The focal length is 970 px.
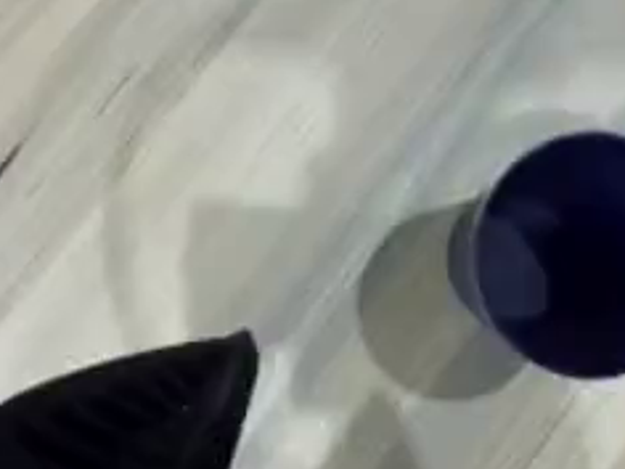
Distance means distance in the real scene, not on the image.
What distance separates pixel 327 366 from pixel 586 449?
0.112 meters

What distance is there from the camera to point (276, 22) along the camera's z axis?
385 millimetres

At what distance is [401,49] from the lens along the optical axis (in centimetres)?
38.7

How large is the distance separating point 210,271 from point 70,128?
7.4 cm

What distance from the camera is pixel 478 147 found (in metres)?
0.387

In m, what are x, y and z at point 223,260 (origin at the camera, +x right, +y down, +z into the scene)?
(-0.033, 0.010, 0.380)

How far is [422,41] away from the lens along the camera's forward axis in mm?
388

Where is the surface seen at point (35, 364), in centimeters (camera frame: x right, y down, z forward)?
(-10.0, 4.8, 37.5)

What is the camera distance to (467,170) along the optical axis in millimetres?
386

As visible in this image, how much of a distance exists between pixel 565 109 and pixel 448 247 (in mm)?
75

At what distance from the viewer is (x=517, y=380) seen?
1.259 ft

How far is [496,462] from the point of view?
382mm

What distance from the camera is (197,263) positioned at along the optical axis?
38.0cm

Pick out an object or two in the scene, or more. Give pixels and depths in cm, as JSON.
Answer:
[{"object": "dark blue cup", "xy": [586, 253], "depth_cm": 36.6}]

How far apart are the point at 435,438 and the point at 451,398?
0.017 meters
